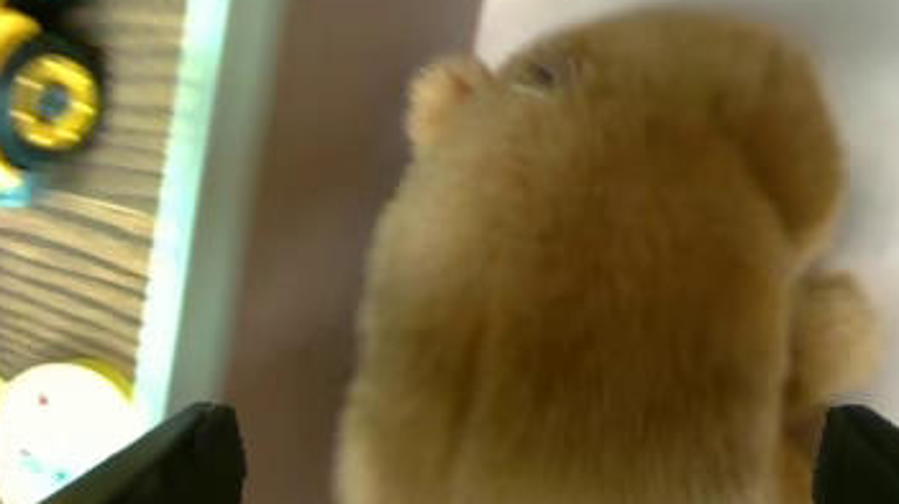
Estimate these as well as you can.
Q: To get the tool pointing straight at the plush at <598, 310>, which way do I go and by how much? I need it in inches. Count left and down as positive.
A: (-0.4, -0.5)
